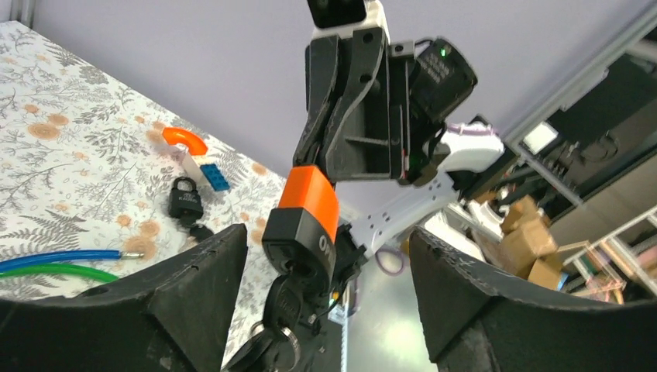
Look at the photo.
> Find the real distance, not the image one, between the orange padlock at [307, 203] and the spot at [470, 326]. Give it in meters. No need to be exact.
0.07 m.
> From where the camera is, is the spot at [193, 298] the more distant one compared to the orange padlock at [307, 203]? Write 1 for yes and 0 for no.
0
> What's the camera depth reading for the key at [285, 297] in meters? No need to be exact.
0.13 m.
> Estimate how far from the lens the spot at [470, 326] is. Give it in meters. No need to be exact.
0.08 m.
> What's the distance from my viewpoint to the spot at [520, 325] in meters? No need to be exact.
0.06 m.
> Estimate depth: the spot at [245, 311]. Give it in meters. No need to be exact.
0.54 m.
